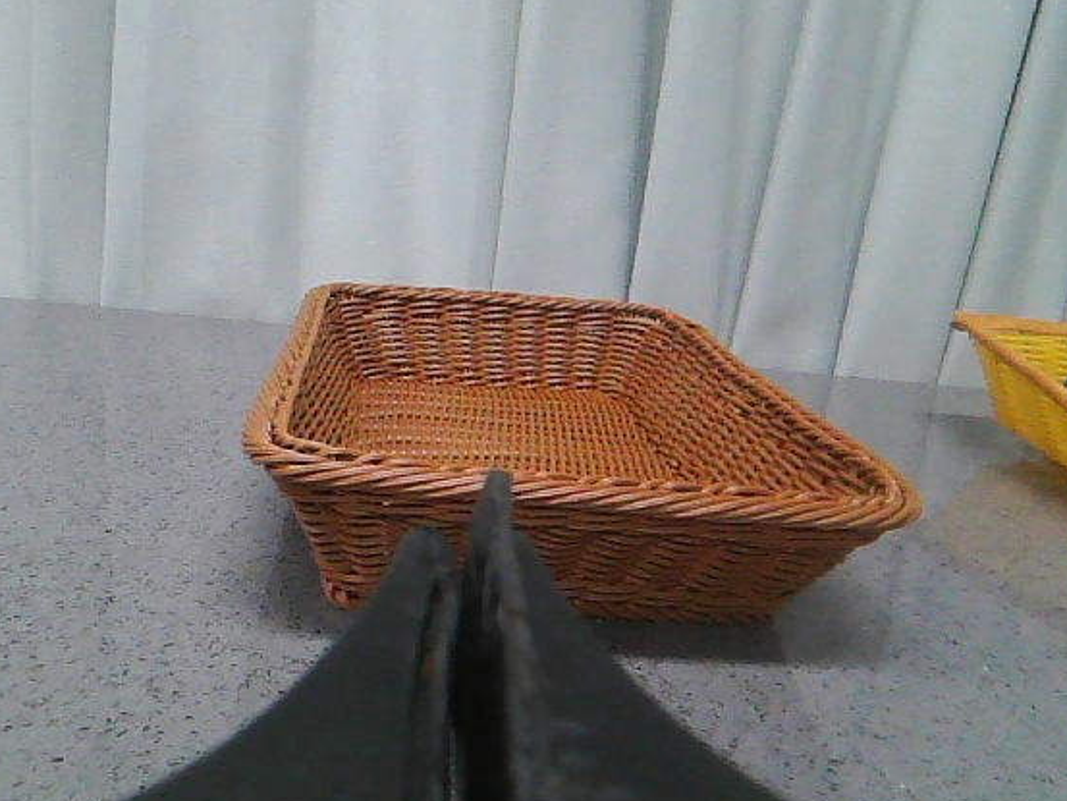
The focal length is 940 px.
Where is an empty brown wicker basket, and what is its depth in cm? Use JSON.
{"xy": [570, 487], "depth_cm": 30.6}
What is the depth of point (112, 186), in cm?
74.8
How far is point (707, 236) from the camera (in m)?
0.782
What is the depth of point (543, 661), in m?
0.084
